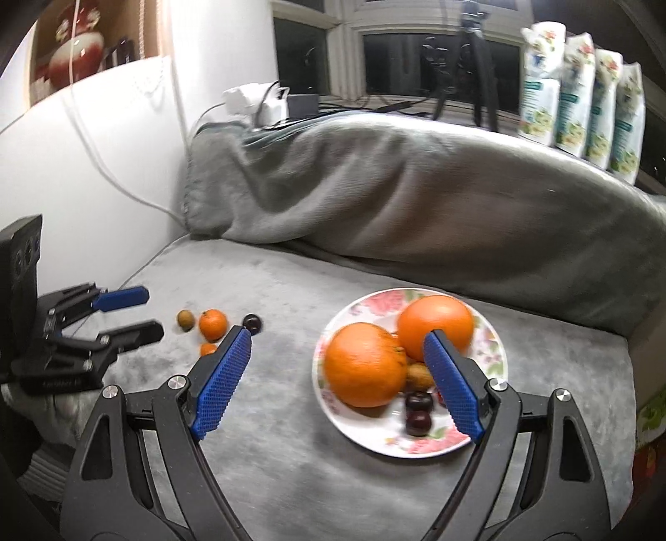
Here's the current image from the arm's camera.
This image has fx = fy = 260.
1. i need the depth for the small brownish fruit @ (186, 319)
A: 1149 mm
B: 564 mm
C: 277 mm
D: 2340 mm
C
2. Give the depth of the plate @ (491, 333) relative to the camera.
A: 388 mm
B: 212 mm
B
3. From the camera, how far is pixel (267, 428)?
A: 188 mm
B: 65 mm
C: 110 mm
A
4. Pixel (503, 386) — depth?
A: 22 mm
B: 66 mm
C: 46 mm
D: 32 mm
B
